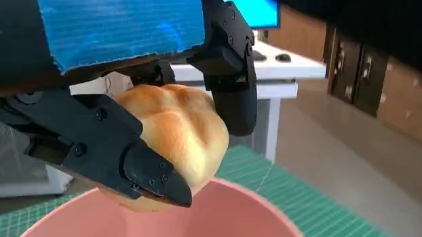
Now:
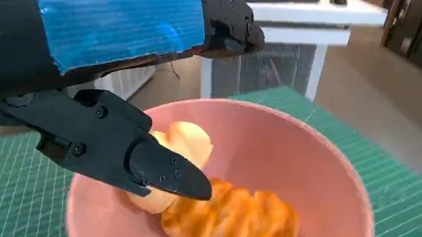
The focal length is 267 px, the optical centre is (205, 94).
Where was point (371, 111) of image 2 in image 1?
[330, 157]
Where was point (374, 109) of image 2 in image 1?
[333, 154]
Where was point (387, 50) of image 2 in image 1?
[334, 97]
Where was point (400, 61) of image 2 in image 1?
[347, 106]
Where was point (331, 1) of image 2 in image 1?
[277, 58]
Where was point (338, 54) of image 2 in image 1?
[291, 105]
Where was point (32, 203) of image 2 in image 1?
out of view
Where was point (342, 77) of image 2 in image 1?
[299, 126]
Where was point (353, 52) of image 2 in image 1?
[304, 101]
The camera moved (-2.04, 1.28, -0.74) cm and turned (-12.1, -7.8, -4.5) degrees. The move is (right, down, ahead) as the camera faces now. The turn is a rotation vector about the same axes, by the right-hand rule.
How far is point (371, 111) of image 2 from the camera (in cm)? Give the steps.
Same point in image 1: (330, 157)
Lens distortion: small
Corrected for the turn = (330, 157) rotated by (12.1, 7.8, 4.5) degrees = (369, 113)
Shift in x = 369 − 371 = -2 px, too small to triangulate
Depth by eye ≈ 177.5 cm
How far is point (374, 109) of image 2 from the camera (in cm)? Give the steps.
Same point in image 1: (333, 154)
Lens distortion: small
Corrected for the turn = (333, 154) rotated by (12.1, 7.8, 4.5) degrees = (373, 111)
Shift in y = 111 − 109 = 2 px, too small to triangulate
Depth by eye ≈ 179.2 cm
